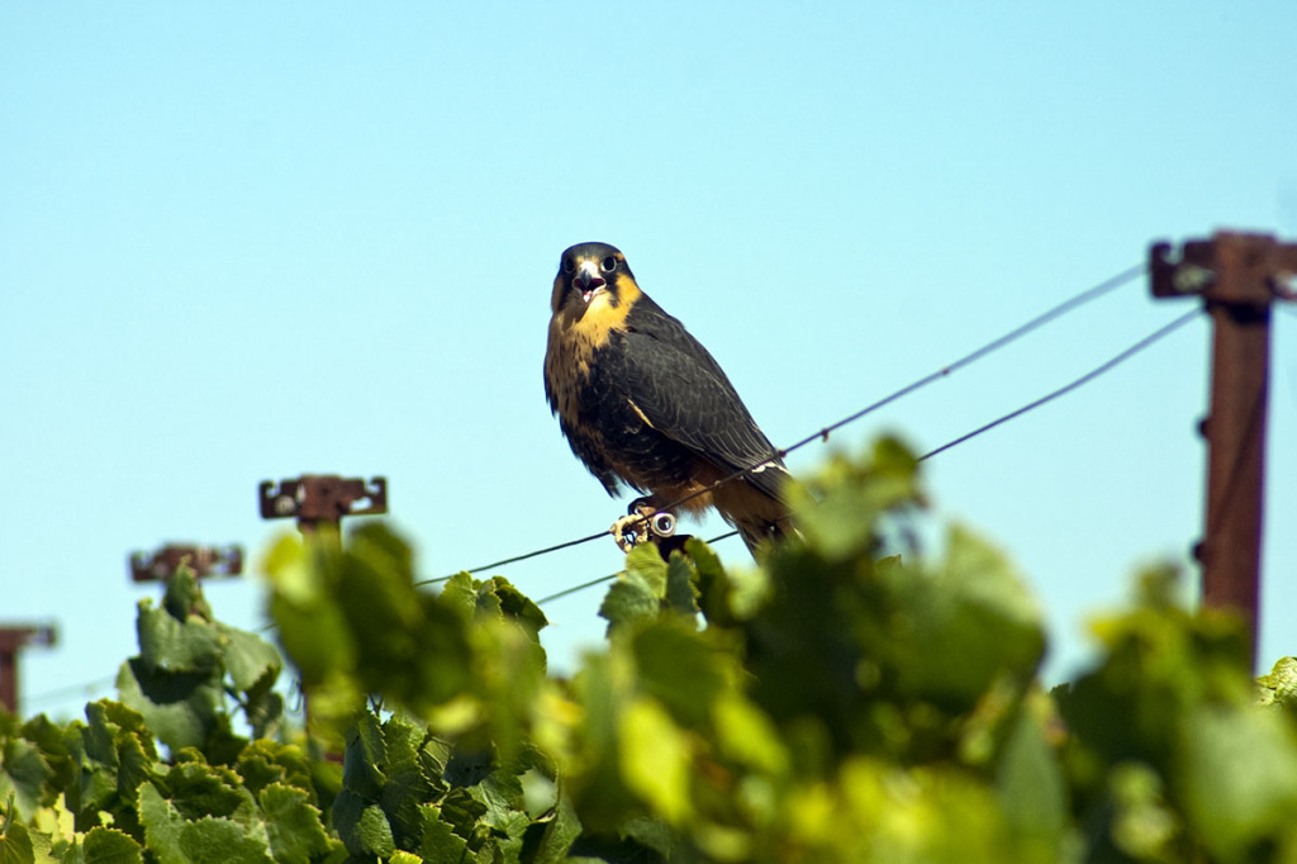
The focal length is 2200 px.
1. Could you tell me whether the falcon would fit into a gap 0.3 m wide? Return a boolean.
true
